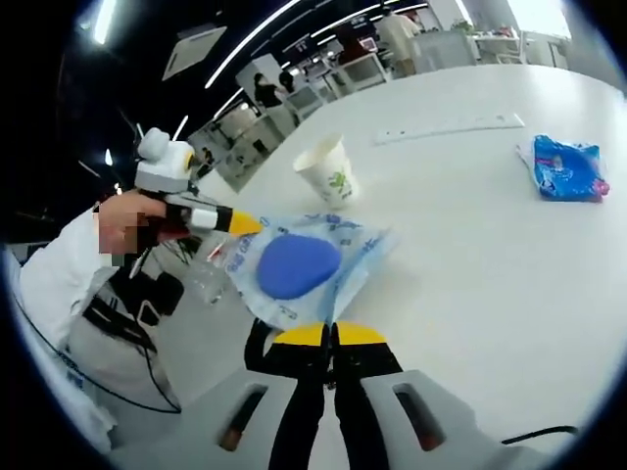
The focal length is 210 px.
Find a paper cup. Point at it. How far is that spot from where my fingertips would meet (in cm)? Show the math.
Where the fingertips would meet: at (341, 313), depth: about 12.8 cm
Paper cup: at (323, 165), depth: about 23.8 cm
Ahead = object depth - fingertip depth = 23.8 - 12.8 = 11.0 cm
Right of the fingertips: about -1.2 cm
Down from the fingertips: about -12.9 cm
Distance = sqrt(ahead^2 + right^2 + down^2) = sqrt(11.0^2 + (-1.2)^2 + (-12.9)^2) = 17.0 cm
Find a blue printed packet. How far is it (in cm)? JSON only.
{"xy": [362, 245], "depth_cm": 16.8}
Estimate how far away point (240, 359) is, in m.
0.199
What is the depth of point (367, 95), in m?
0.685
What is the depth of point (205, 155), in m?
4.545
